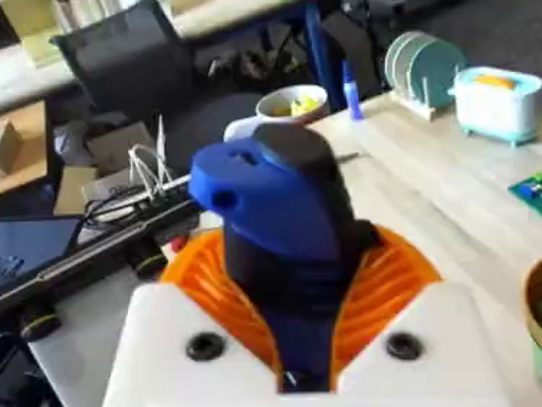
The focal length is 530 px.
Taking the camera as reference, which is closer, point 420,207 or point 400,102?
point 420,207

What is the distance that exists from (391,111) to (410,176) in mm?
211

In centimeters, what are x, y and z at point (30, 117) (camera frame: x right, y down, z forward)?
(-67.9, -24.5, 152.2)

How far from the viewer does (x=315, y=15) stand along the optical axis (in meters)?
2.152

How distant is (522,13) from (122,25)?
8.780 ft

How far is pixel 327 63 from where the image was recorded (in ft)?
7.517

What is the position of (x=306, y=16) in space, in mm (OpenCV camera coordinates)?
(149, -771, 2155)

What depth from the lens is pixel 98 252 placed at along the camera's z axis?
0.295 metres

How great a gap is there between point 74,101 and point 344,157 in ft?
4.238

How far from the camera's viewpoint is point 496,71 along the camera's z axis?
792 millimetres

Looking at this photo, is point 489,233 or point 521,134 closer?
point 489,233

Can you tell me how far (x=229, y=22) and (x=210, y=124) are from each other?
0.527 metres

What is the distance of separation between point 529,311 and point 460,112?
0.450 meters

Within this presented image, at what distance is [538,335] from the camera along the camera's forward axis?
42.6 cm

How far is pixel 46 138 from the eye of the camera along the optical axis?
54.45 inches

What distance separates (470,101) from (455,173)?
0.118 metres

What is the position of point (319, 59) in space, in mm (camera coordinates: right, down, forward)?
(213, -625, 2270)

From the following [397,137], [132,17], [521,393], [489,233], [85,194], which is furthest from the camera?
[132,17]

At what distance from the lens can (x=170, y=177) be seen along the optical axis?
3.072ft

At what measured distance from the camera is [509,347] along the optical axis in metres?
0.520

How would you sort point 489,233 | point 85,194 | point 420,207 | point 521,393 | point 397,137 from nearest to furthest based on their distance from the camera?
point 521,393
point 489,233
point 420,207
point 397,137
point 85,194

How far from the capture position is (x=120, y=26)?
181.7 centimetres
